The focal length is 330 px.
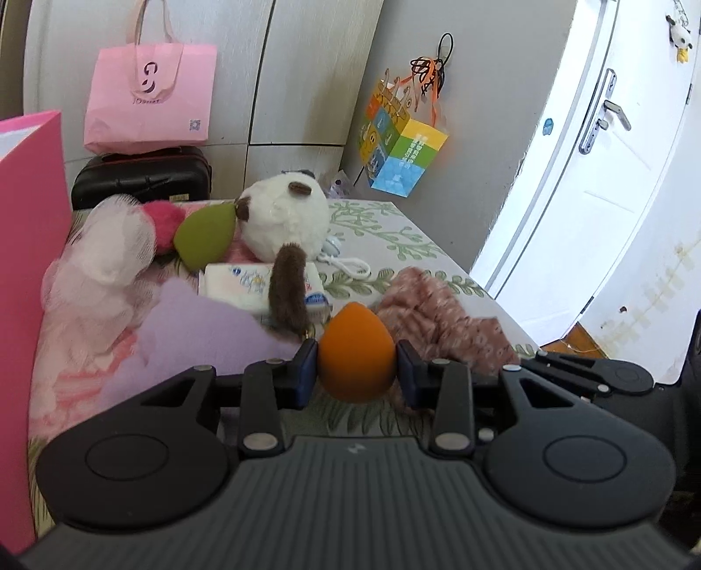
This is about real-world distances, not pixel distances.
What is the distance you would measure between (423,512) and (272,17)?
99.4 centimetres

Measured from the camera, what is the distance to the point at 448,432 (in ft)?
0.205

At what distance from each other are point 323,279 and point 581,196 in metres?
0.754

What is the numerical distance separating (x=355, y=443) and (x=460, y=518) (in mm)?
27

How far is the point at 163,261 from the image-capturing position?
222 mm

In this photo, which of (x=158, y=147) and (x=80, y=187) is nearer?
(x=80, y=187)

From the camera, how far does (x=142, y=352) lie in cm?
12.9

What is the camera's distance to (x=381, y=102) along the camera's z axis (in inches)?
29.53

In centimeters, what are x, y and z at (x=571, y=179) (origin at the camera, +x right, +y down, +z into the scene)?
(50.7, -21.1, 61.4)

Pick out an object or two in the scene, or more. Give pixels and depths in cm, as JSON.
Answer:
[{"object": "squashy orange sponge", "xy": [356, 353], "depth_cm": 12.8}]

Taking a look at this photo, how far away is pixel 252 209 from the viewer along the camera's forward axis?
218 millimetres

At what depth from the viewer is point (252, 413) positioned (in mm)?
72

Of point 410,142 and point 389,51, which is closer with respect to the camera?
point 410,142

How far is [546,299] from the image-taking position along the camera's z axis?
95.4cm

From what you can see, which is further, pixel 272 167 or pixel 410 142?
pixel 272 167

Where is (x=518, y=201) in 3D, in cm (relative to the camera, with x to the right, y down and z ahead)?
(33.7, -14.2, 60.0)

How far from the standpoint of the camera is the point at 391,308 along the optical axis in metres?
0.206

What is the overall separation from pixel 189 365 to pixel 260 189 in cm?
13.9
